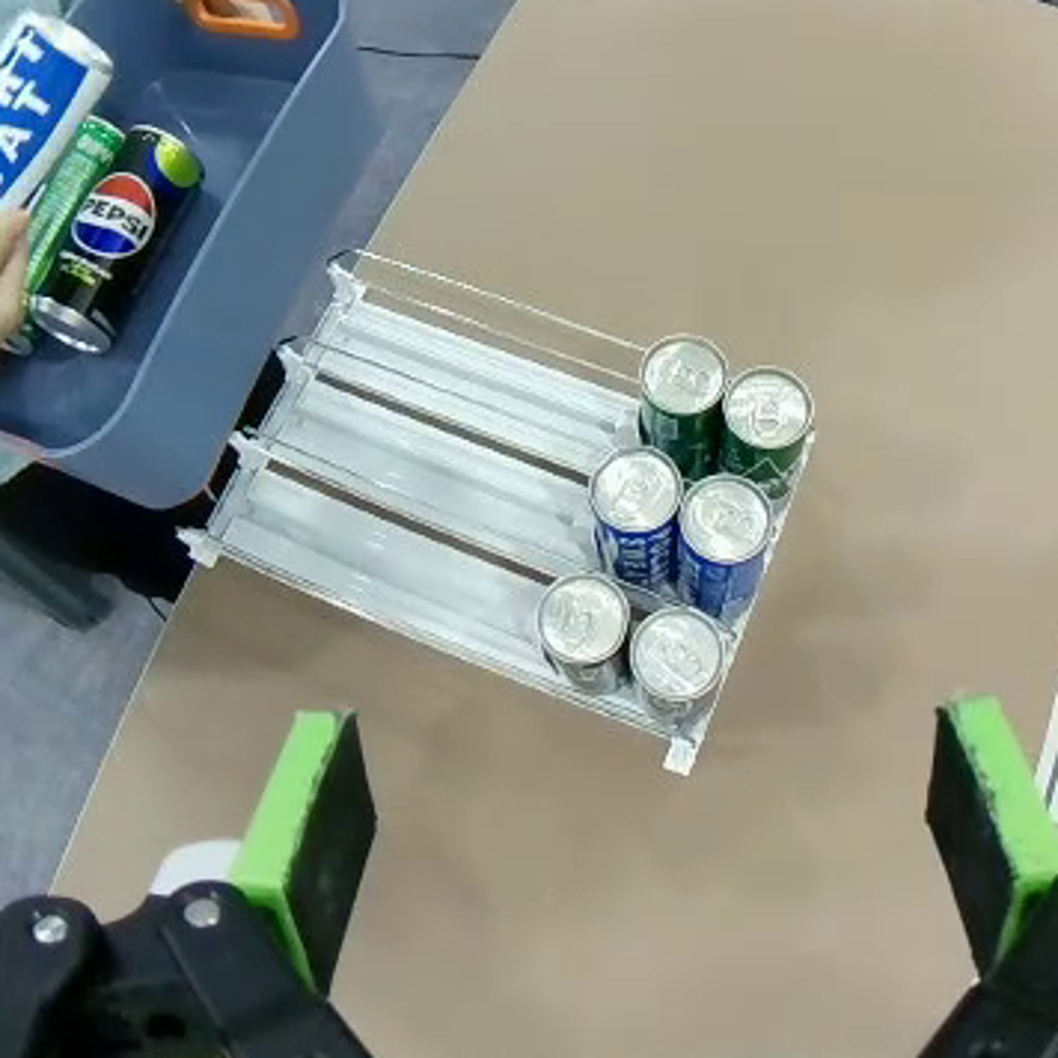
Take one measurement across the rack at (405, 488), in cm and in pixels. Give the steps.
Physical span: about 25.9 cm
Edge pixels: (438, 648), (580, 324)
Apparent span = sqrt((580 - 438)^2 + (648 - 324)^2) = 354 px
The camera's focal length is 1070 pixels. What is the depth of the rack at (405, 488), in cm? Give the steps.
Depth = focal length * physical span / apparent span = 1070 * 25.9 / 354 = 78.3 cm
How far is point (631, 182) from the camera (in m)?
0.852
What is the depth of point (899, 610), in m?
0.702
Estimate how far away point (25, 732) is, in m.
1.509
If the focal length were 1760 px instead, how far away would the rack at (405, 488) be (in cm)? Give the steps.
Depth = focal length * physical span / apparent span = 1760 * 25.9 / 354 = 128.8 cm
